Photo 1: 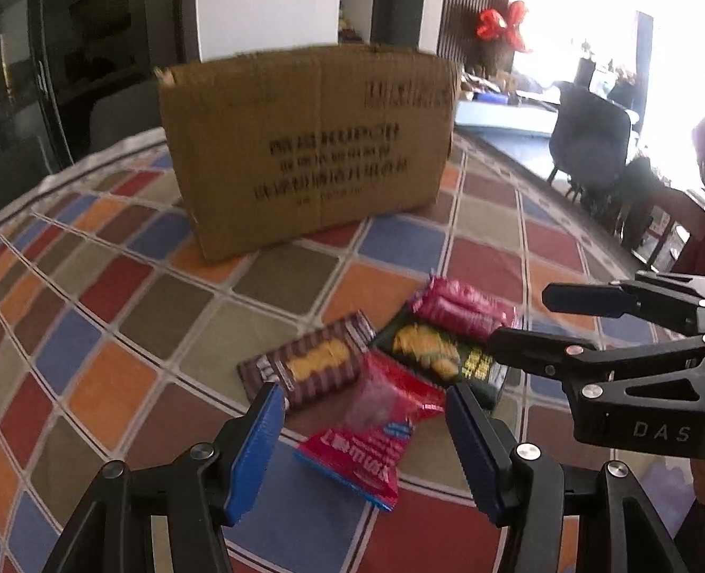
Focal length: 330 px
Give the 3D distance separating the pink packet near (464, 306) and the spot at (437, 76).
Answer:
17.9cm
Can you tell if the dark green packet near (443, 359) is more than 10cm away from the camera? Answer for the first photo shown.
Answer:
yes
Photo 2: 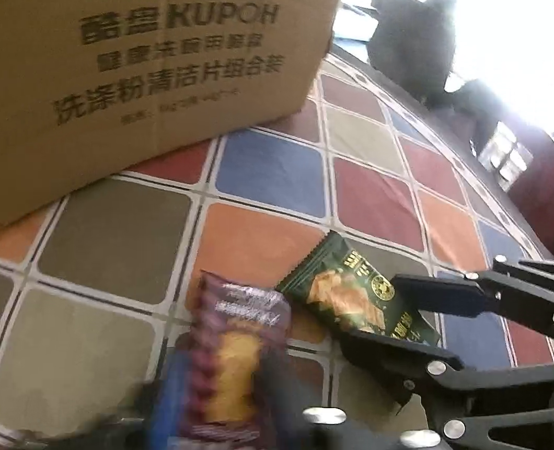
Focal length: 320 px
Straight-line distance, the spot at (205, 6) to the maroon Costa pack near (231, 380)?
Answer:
15.8cm
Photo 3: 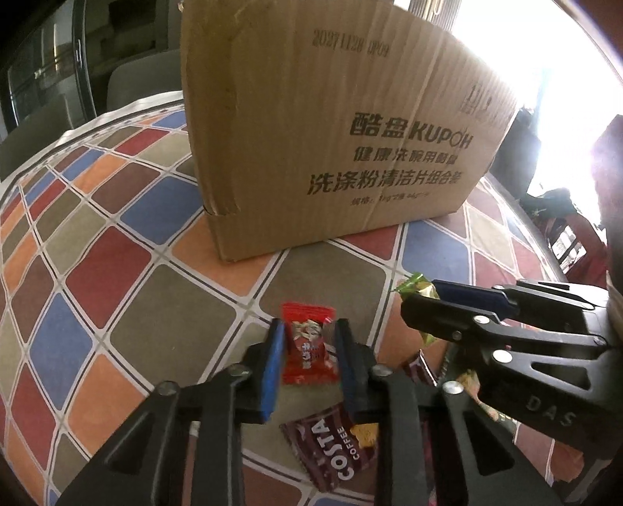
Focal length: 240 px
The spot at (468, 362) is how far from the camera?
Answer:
11.7cm
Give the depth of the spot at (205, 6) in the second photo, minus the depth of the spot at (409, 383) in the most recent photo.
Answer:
5.2cm
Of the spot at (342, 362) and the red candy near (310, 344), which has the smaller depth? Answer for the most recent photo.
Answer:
the spot at (342, 362)
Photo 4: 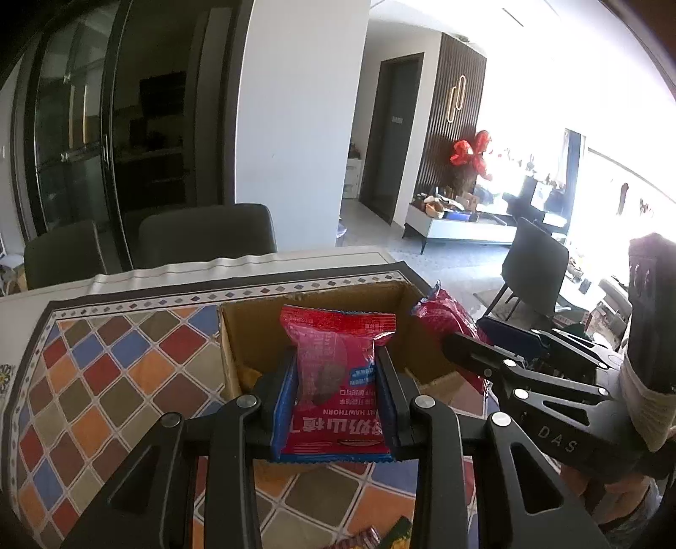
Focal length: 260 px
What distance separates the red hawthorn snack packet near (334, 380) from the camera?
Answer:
10.6cm
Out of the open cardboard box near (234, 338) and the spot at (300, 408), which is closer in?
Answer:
the spot at (300, 408)
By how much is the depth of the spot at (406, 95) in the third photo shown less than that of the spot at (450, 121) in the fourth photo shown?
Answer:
190.0cm
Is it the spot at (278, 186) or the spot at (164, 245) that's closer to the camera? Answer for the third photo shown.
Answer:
the spot at (278, 186)
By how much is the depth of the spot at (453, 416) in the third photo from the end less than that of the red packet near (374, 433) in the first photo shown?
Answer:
6.8cm
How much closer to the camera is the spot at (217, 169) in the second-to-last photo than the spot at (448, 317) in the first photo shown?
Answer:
11.6cm
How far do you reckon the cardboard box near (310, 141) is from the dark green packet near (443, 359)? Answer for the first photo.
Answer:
17.1cm
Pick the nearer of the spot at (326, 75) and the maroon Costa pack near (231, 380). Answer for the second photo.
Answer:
the maroon Costa pack near (231, 380)
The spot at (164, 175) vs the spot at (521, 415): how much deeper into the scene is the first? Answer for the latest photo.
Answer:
231.4cm
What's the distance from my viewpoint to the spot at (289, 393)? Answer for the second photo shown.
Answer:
8.7cm
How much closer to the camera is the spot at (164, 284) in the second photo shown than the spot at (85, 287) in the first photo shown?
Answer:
10.1cm
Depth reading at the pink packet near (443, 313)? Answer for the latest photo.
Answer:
16.0cm
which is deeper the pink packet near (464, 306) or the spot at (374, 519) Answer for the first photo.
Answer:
the pink packet near (464, 306)
